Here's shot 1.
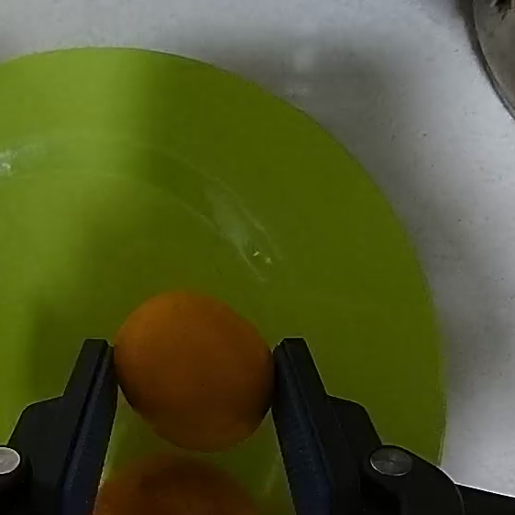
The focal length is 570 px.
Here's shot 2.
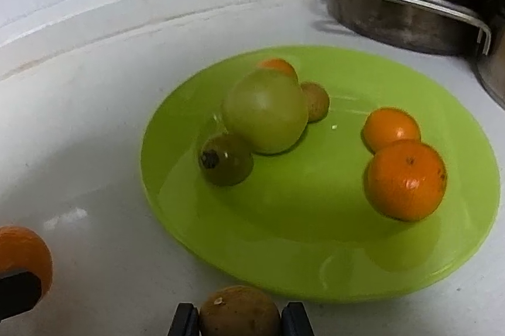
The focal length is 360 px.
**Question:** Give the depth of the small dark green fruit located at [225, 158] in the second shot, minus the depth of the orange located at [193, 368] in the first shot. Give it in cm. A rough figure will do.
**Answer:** 8 cm

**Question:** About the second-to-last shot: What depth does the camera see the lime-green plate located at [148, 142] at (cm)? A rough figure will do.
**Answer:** 18 cm

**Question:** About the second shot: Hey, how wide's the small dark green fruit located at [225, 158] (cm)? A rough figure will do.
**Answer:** 3 cm

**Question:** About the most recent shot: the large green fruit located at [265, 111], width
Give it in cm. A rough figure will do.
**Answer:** 5 cm

